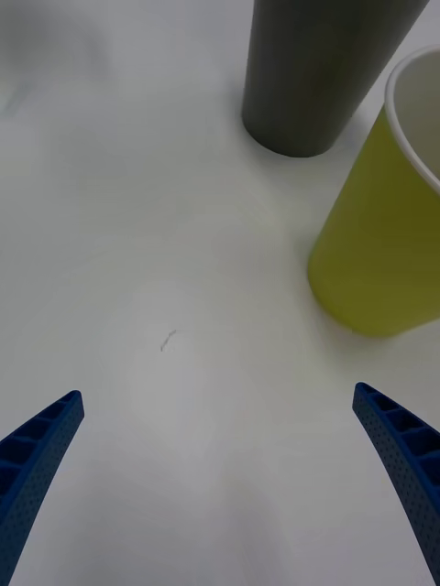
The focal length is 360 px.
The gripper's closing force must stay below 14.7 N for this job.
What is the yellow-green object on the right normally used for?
Holding drinks
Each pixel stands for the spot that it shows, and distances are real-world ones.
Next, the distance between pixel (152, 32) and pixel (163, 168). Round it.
Roughly 31 cm.
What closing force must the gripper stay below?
The closing force must stay below 14.7 N.
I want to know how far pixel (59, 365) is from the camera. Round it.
Close to 34 cm.
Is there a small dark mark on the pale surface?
Yes, there is
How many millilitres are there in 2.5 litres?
There are 2500 millilitres in 2.5 litres.
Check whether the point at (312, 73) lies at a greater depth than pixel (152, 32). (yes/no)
No
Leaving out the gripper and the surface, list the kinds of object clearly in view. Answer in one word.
Cups
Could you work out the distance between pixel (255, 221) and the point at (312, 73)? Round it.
18 cm or so.
